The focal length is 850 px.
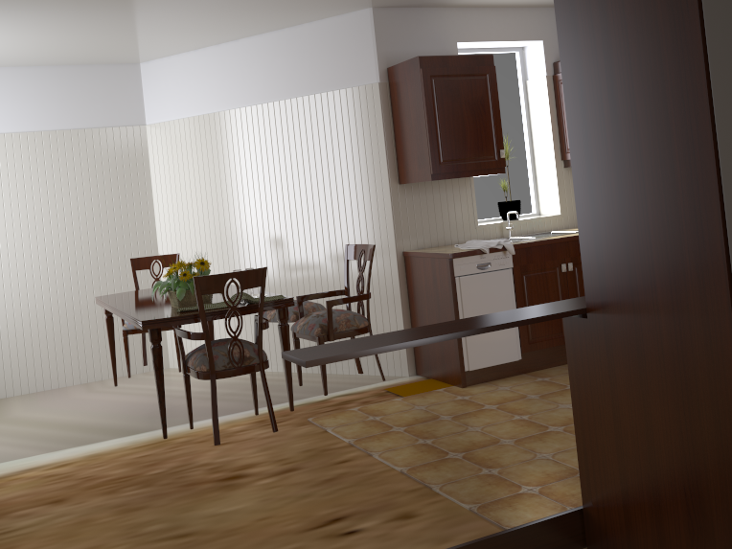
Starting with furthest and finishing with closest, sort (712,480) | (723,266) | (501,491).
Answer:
1. (501,491)
2. (712,480)
3. (723,266)

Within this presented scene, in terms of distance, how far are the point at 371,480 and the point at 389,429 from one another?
0.72 m

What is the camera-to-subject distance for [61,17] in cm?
489

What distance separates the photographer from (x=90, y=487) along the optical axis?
4.09m

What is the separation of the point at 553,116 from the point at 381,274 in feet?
5.77

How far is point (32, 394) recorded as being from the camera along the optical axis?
642 centimetres

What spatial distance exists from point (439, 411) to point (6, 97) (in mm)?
4034

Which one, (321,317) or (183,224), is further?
(183,224)

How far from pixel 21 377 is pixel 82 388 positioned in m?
0.47

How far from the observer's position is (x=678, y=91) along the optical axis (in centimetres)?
220

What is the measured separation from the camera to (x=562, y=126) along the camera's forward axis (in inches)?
239

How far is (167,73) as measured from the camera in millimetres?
6516

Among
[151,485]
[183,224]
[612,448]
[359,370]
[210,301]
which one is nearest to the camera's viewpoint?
[612,448]

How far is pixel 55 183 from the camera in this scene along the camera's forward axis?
21.1ft

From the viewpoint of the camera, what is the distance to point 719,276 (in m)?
2.18

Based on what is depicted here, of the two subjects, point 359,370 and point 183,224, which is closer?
point 359,370

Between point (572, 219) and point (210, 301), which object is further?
point (572, 219)

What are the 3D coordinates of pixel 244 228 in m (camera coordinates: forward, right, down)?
(6.27, -0.90, -0.34)

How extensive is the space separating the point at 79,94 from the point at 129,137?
505 millimetres

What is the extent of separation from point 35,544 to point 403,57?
11.9ft

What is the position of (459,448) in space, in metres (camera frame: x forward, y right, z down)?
(4.04, 0.43, 0.80)

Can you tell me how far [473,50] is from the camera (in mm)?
6077

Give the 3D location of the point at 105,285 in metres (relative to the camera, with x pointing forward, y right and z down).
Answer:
(6.64, -2.02, 0.08)
